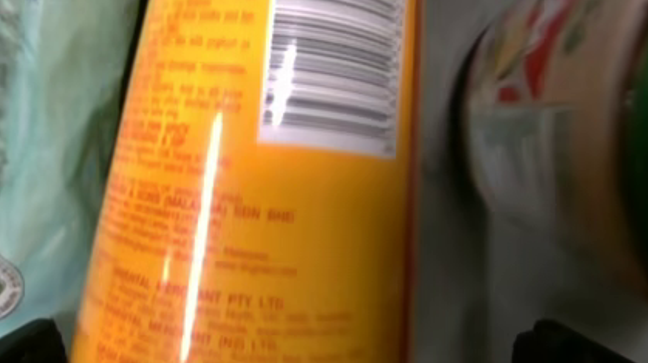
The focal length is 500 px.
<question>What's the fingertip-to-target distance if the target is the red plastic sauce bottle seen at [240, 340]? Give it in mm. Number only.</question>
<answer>34</answer>
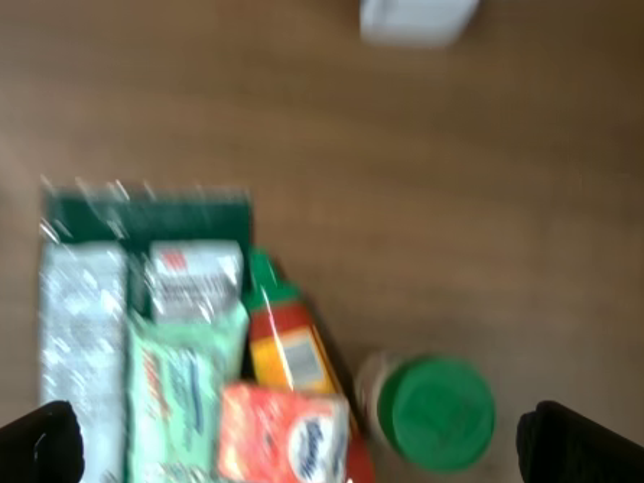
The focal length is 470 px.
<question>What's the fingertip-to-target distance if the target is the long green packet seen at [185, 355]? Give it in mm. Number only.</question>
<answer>200</answer>
